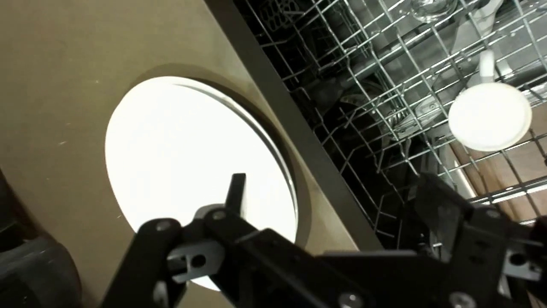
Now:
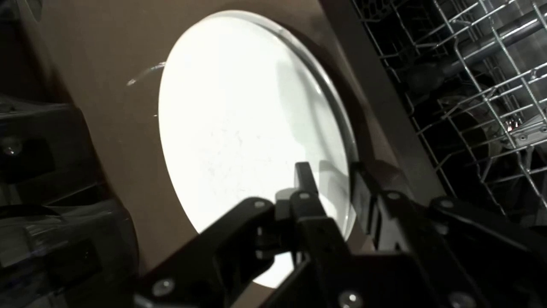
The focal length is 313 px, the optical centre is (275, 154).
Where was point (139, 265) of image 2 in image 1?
[83, 296]
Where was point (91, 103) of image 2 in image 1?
[1, 141]
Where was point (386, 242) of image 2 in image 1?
on the gripper
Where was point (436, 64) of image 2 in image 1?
[336, 79]
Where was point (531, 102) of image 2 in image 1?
[405, 106]
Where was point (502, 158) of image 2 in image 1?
[390, 149]
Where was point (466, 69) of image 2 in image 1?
[357, 84]
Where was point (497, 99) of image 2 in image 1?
[382, 105]
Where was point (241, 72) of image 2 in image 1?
[188, 125]
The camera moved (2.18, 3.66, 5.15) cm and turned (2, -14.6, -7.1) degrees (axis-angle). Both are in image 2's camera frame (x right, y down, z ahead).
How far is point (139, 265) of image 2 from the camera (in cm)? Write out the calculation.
In image 1: (83, 296)
Lens distortion: small
With the camera's turn undone = (83, 296) rotated by (-2, 14.6, 7.1) degrees = (163, 274)
Shift in x = 163 - 139 = 24 px
Pixels from centre = 163 - 275 = -112 px
Depth = (focal length * move right - pixels from centre * move ahead) / shift = (313 * 2.18 - (-112) * 5.15) / 24 = (682.34 - (-576.8)) / 24 = 1259.14 / 24 = 52.5 cm
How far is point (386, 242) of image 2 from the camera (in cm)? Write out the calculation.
In image 1: it moves with the camera, so can't triangulate
Depth by eye: about 11.6 cm
